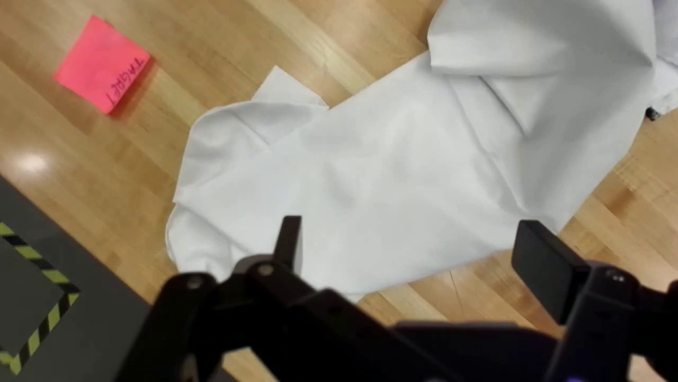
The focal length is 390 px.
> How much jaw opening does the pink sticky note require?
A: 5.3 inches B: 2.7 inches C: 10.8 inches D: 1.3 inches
B
